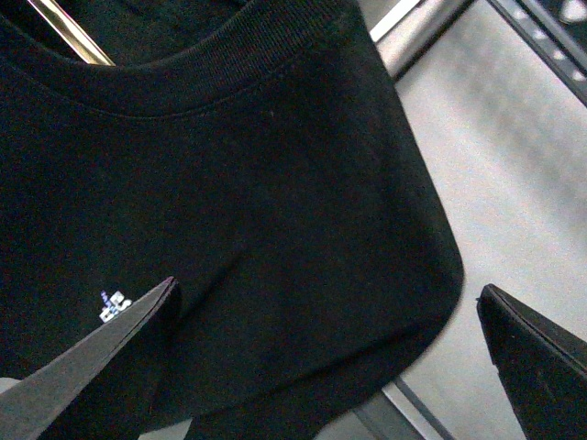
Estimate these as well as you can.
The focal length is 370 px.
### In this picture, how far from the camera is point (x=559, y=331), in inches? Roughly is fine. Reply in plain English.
From the viewpoint of this photo, point (x=559, y=331) is 3 inches away.

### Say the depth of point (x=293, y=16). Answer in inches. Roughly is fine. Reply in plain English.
The range from the camera to point (x=293, y=16) is 4 inches.

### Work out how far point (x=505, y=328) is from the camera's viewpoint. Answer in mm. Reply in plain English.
The estimated depth of point (x=505, y=328) from the camera is 89 millimeters.

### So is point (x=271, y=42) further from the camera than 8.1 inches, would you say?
No

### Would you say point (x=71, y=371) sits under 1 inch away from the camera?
No

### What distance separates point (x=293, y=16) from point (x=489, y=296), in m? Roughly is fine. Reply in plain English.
The distance separating point (x=293, y=16) and point (x=489, y=296) is roughly 0.09 meters.

